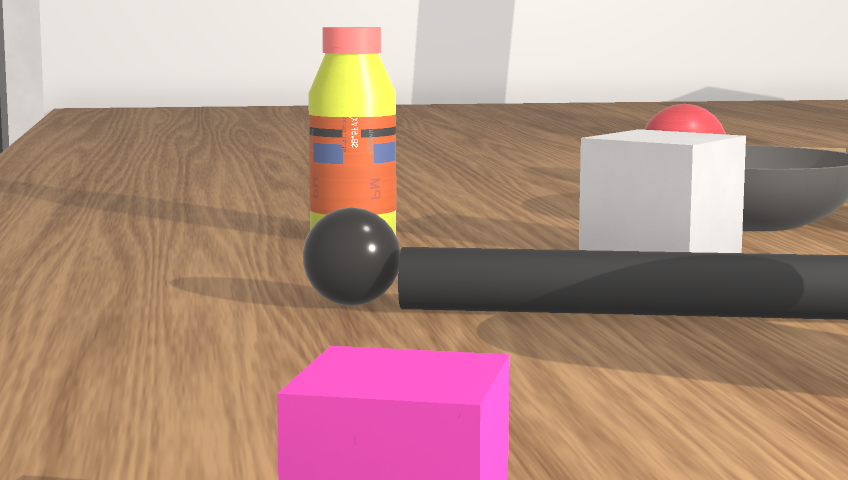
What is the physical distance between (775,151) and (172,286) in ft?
1.298

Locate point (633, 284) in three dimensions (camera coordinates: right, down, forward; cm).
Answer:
(8.1, 1.7, 54.7)

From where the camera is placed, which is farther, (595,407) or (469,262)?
(469,262)

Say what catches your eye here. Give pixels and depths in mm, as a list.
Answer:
- bottle [352,127]: 716 mm
- block [662,192]: 656 mm

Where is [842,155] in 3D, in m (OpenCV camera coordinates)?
(0.238, -0.048, 0.810)

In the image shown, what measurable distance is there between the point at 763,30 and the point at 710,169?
1182 millimetres

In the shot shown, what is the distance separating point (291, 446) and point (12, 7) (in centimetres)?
302.2

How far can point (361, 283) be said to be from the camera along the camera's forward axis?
0.562m

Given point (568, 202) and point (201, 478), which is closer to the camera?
point (201, 478)

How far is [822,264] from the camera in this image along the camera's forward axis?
0.543 metres

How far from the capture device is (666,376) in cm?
47.1

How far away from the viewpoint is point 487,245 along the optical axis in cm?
72.4

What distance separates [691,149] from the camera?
2.115 ft

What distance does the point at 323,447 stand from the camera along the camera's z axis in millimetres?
293

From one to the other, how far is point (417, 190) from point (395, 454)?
2.132 feet

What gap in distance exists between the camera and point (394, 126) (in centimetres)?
73.3

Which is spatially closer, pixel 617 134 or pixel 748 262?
pixel 748 262

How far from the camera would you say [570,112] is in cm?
160.1
